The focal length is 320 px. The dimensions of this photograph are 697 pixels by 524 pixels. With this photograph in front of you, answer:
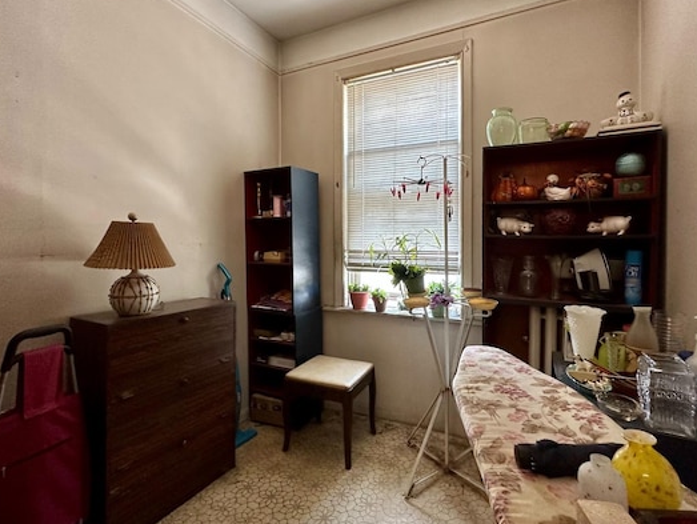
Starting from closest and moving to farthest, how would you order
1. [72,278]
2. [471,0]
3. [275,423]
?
[72,278] → [471,0] → [275,423]

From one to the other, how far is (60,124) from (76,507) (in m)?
1.77

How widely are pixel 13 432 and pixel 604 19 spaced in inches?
141

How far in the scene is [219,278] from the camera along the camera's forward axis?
8.47 ft

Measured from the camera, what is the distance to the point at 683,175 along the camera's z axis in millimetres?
1316

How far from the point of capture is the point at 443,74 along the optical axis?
232cm

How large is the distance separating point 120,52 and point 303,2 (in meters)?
1.34

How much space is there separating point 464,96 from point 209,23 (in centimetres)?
195

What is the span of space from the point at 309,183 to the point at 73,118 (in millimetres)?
1447

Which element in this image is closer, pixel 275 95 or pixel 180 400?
pixel 180 400

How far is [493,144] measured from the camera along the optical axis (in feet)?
6.32

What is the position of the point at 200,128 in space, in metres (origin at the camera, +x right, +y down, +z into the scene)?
(-1.06, -0.98, 2.39)

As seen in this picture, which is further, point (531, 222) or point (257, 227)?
point (257, 227)

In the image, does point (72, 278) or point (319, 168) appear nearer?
point (72, 278)

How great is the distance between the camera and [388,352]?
2607 mm

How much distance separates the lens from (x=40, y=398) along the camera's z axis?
144 cm

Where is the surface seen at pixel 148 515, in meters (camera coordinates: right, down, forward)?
(-0.99, 1.26, 1.76)

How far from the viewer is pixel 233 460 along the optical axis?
219 cm

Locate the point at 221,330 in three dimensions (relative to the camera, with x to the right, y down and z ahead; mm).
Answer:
(-775, 415, 2096)

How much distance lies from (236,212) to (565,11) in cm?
274

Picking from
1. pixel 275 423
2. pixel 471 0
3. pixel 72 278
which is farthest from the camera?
pixel 275 423

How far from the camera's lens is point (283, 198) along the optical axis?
2.69 metres

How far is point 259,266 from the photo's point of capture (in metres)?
2.87
